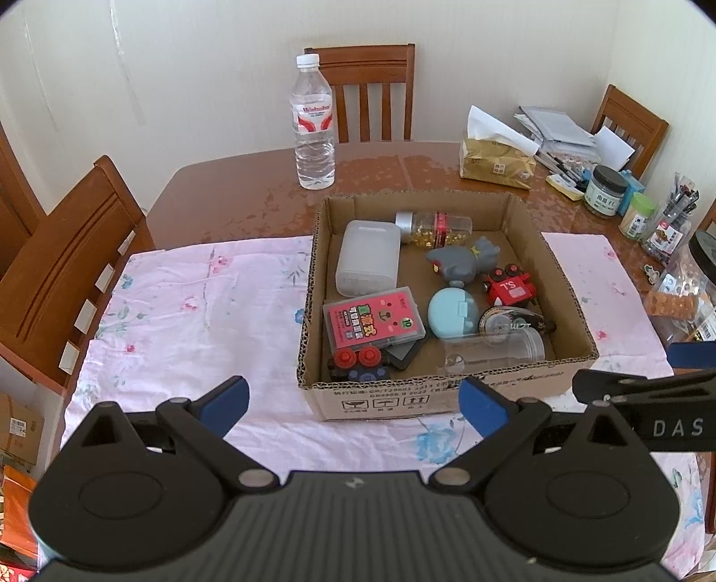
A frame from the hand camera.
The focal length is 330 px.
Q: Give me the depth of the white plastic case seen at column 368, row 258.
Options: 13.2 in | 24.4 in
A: 13.2 in
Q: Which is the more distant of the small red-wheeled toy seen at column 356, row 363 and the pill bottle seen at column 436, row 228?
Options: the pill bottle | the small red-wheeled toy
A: the pill bottle
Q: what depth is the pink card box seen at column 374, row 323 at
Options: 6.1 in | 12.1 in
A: 12.1 in
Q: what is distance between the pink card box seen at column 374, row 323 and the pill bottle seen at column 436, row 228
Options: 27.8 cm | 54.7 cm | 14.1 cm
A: 14.1 cm
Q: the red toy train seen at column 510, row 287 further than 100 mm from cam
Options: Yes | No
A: Yes
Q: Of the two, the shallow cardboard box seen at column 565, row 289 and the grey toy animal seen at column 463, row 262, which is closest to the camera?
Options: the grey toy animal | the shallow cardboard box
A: the shallow cardboard box
